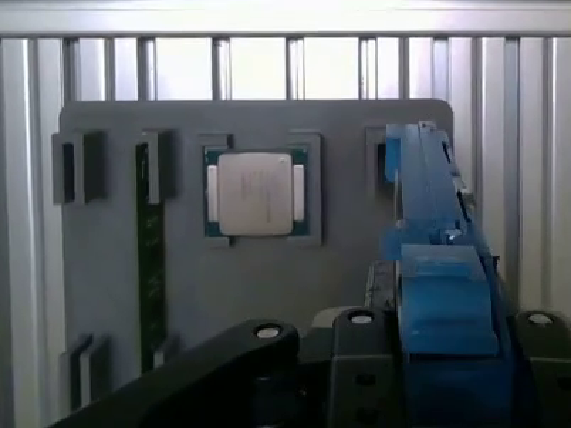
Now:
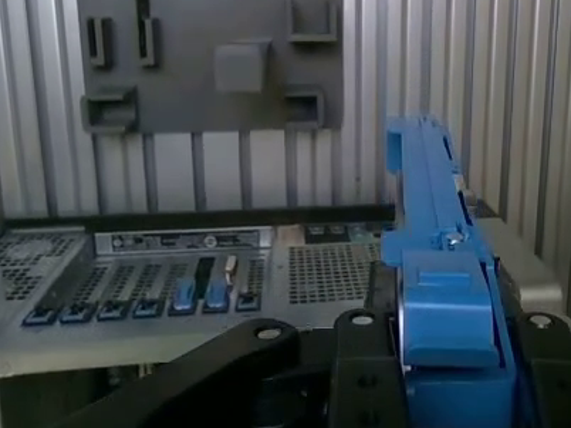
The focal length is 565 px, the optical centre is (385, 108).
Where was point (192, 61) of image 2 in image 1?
hidden
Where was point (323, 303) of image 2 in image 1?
out of view
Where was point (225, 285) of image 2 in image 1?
out of view
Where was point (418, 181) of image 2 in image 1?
moved
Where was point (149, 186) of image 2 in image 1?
out of view
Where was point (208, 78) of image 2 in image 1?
hidden
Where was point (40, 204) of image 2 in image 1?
out of view
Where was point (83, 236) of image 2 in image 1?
out of view
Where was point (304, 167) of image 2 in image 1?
out of view
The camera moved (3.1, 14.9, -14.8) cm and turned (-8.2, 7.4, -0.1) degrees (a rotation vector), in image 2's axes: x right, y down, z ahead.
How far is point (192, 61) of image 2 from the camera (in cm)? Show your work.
In image 1: hidden, so can't triangulate
Depth ≈ 45.3 cm
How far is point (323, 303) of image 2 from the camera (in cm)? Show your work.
In image 1: out of view, so can't triangulate
Depth ≈ 36.2 cm
